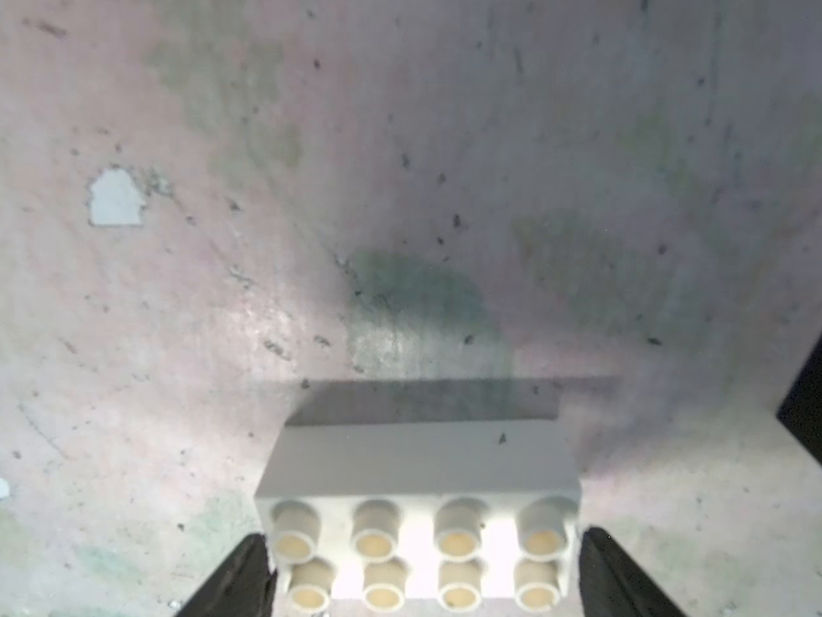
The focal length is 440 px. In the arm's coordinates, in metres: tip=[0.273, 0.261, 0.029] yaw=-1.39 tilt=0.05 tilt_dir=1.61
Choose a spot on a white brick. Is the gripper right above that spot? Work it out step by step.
White brick: pixel (418, 468)
Where the gripper would land: (417, 548)
Gap right in the picture ≈ 0.000 m
Gap up in the picture ≈ 0.019 m
Picture right, in the arm's axes = (cos(yaw), sin(yaw)) = (cos(-1.39), sin(-1.39)) = (0.180, -0.984)
Picture up, in the arm's axes = (-sin(yaw), cos(yaw)) = (0.984, 0.180)
Move = gap right × picture right + gap up × picture up = 0.000 × (0.180, -0.984) + 0.019 × (0.984, 0.180) = (0.019, 0.003) m
New position = tip + move = (0.273, 0.261) + (0.019, 0.003) = (0.292, 0.264) m
Length of the move = √(0.019² + 0.003²) = 0.019 m
Lined up (within 0.02 m)? 0.019 < 0.02, so yes
